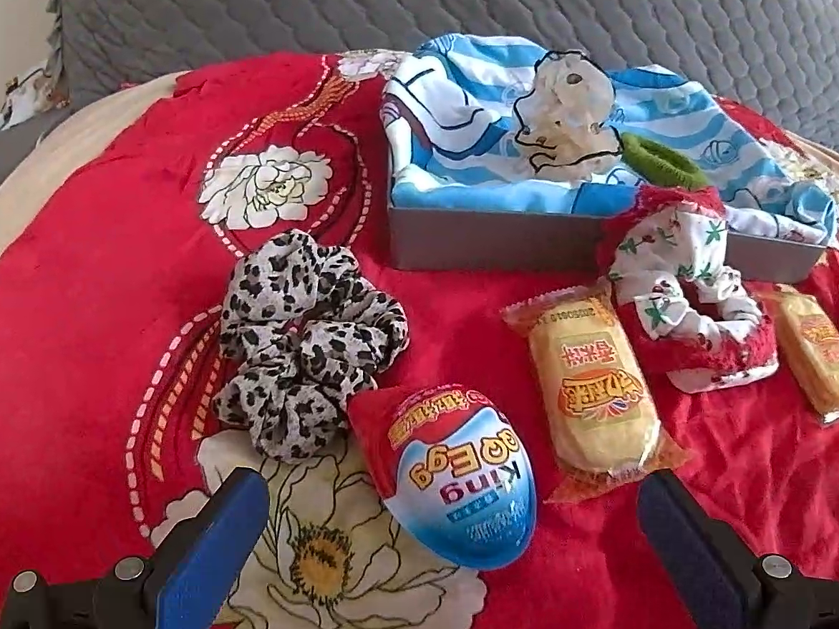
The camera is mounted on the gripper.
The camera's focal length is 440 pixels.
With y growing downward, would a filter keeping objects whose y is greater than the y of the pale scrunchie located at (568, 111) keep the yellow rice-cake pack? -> Yes
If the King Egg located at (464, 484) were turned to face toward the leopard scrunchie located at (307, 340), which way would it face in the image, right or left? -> Left
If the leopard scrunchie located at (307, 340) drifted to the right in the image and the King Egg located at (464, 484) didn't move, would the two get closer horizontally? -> Yes
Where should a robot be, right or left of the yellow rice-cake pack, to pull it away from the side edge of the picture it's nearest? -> Left
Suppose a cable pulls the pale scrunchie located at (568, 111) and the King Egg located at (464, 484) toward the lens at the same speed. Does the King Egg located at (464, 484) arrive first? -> Yes
